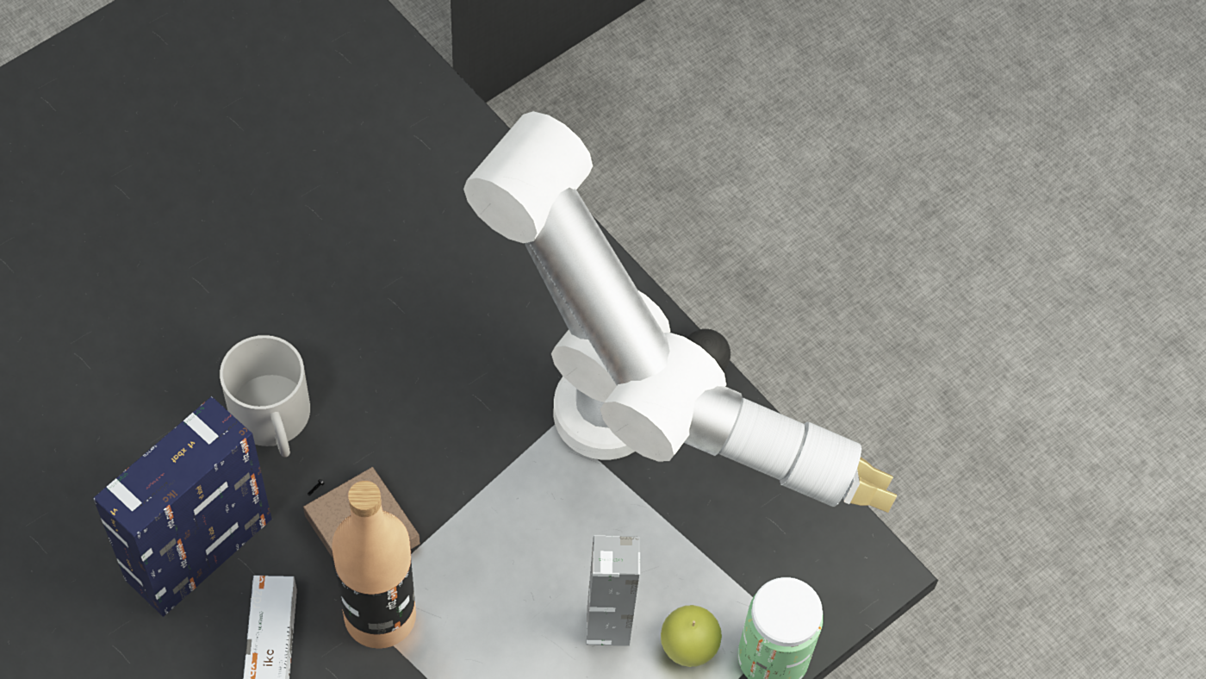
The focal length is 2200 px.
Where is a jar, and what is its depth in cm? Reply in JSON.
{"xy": [780, 631], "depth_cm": 218.8}
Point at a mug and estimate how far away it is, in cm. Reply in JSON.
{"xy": [266, 389], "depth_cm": 244.4}
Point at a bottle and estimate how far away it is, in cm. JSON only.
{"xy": [374, 570], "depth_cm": 213.7}
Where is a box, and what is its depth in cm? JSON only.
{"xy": [185, 506], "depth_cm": 217.8}
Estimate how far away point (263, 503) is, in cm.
232.6
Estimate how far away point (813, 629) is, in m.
2.190
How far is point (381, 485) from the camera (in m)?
2.370
